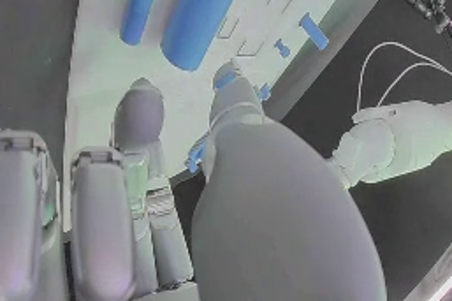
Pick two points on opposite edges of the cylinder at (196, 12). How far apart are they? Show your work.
Physical span ≈ 3.1 cm
Edge pixels: (176, 3), (221, 24)
Apparent span = √((221 − 176)² + (24 − 3)²) = 50 px
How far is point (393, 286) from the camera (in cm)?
89.9
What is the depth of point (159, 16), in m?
0.15
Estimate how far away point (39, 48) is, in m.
0.12
